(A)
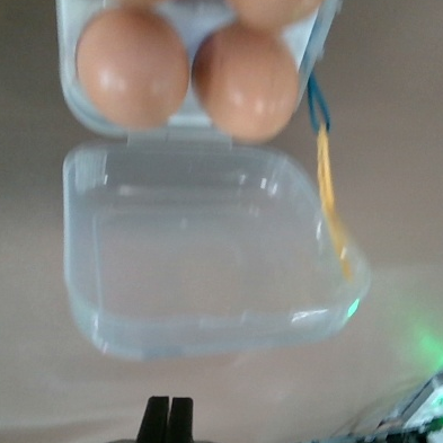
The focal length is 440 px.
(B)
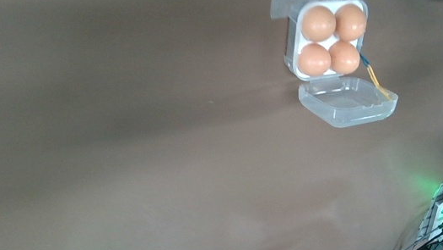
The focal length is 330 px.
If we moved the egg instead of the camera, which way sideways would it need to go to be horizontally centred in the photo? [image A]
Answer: right
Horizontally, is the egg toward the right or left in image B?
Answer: right
